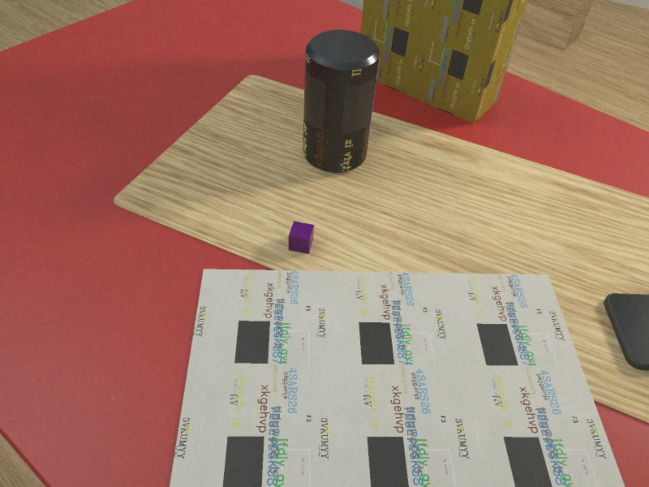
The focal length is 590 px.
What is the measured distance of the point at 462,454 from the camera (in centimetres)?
39.7

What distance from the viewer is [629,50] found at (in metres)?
2.201

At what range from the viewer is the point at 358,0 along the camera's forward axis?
2288 mm

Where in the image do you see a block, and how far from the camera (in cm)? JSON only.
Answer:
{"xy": [301, 237], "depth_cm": 50.1}

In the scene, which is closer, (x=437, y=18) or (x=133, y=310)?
(x=133, y=310)

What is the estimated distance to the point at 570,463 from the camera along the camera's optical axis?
396 millimetres

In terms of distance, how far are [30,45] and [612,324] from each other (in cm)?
71.8

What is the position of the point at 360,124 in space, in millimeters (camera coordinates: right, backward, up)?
(34, -550, 111)

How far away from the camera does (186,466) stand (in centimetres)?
38.2

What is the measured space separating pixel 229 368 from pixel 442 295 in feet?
0.606

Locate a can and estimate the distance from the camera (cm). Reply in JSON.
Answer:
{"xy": [338, 99], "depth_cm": 52.2}

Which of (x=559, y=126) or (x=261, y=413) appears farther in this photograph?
(x=559, y=126)

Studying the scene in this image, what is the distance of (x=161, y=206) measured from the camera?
1.784 feet

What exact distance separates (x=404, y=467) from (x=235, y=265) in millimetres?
216

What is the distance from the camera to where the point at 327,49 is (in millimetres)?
513

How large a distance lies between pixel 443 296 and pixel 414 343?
0.181 feet

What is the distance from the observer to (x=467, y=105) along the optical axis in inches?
25.58

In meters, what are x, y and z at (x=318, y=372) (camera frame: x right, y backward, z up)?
(-0.004, -0.433, -0.096)

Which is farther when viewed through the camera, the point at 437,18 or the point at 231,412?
the point at 437,18
